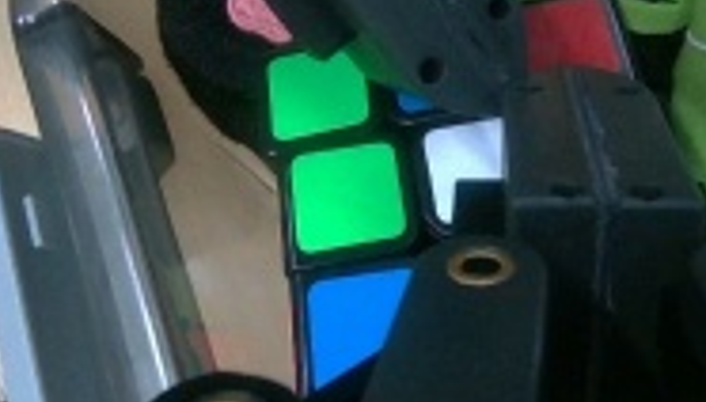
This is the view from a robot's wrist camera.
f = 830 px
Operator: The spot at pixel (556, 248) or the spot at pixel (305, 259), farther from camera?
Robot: The spot at pixel (305, 259).
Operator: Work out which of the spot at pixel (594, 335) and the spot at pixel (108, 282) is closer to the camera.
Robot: The spot at pixel (594, 335).
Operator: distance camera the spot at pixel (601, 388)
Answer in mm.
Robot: About 80 mm.
